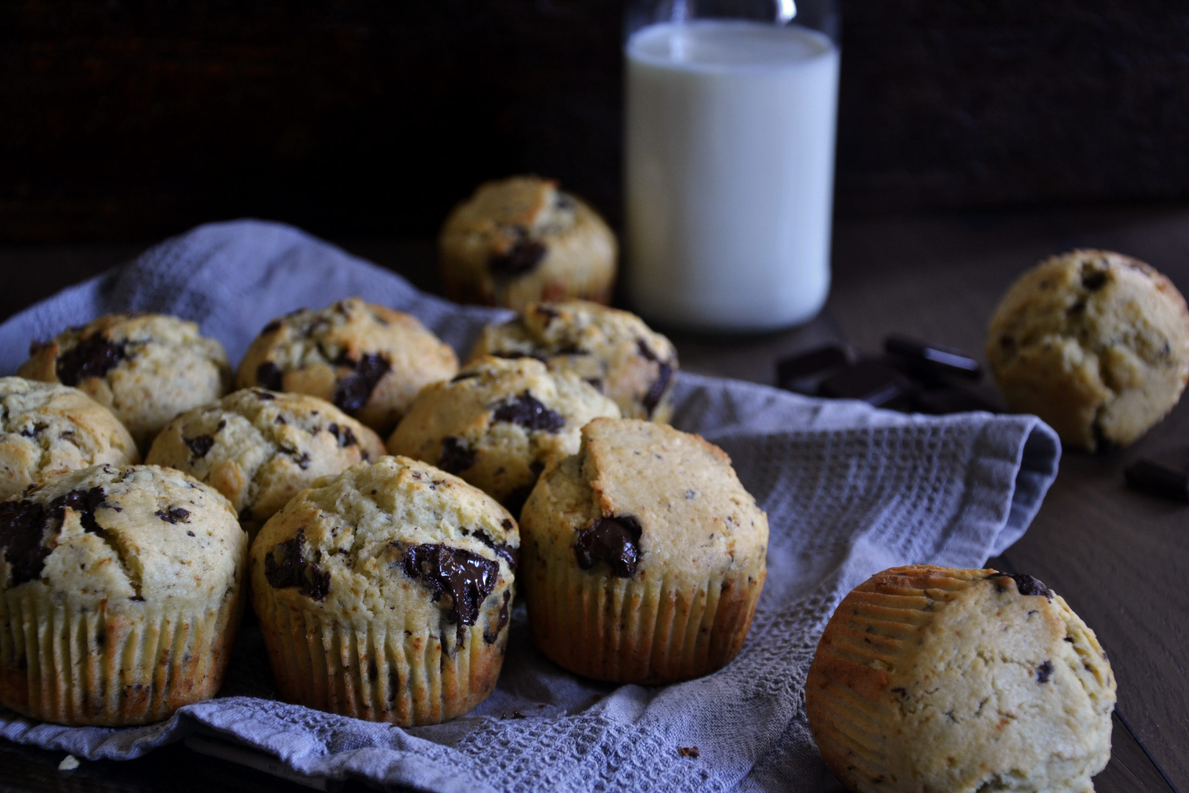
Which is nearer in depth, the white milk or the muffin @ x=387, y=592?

The muffin, I think.

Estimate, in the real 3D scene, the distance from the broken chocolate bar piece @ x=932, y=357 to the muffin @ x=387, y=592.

I get 27.3 cm.

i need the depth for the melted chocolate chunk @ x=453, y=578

Close to 42.2 cm.

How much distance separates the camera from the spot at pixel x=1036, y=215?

Roughly 79.5 cm.

